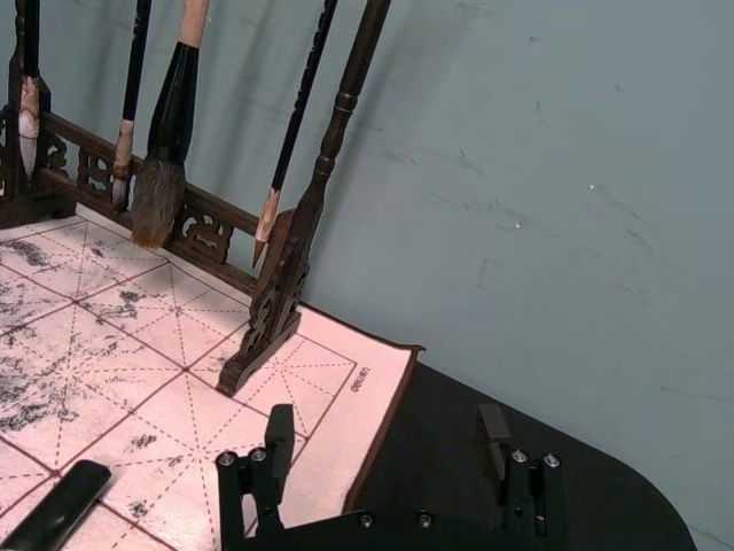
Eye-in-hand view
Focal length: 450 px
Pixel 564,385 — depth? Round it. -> 41 centimetres
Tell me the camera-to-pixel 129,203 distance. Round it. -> 35 centimetres
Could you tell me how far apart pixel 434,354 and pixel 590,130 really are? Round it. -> 23 centimetres
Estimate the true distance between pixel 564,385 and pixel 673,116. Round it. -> 23 centimetres
